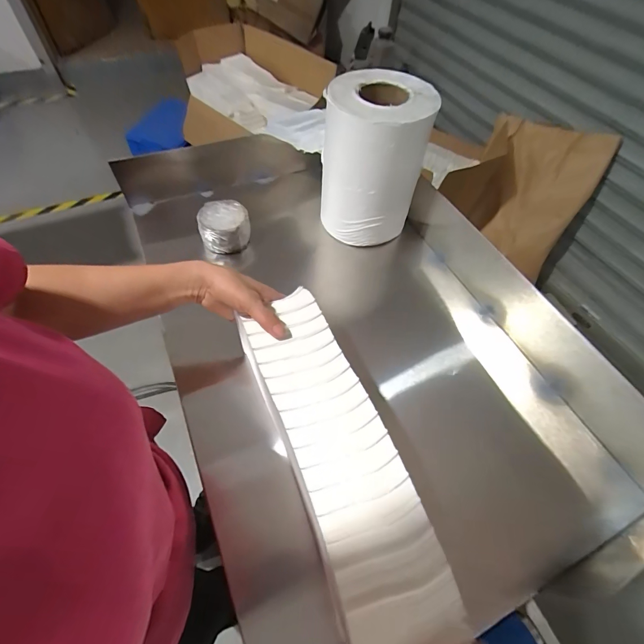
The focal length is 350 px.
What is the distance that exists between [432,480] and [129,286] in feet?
1.86

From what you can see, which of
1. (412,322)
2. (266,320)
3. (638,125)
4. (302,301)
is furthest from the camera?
(638,125)

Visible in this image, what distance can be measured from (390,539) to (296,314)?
0.851 ft

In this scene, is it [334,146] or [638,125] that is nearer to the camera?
[334,146]

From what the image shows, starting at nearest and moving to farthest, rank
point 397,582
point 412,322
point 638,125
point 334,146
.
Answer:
1. point 397,582
2. point 334,146
3. point 412,322
4. point 638,125

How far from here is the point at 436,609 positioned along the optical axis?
294 millimetres

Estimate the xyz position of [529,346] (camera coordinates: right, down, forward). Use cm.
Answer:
(32.3, 3.7, 54.7)

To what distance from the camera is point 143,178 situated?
0.74m

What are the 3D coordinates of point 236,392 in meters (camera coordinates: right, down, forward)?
(-0.154, 0.128, 0.636)

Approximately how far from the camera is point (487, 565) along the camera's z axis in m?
0.53

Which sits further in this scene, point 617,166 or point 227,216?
point 617,166

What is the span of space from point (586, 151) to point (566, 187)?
0.17 metres

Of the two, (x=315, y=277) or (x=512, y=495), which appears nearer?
(x=512, y=495)

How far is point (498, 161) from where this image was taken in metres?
1.21

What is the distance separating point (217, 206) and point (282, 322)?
0.31 meters

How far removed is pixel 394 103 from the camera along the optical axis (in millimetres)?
511

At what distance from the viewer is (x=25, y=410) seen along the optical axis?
18.8 centimetres

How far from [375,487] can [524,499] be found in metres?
0.34

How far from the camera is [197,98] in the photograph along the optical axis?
1781 millimetres

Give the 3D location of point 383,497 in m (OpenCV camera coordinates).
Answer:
(0.058, 0.167, 0.333)

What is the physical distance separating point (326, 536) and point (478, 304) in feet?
1.51

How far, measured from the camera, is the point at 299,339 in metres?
0.42

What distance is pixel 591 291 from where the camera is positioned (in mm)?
1587
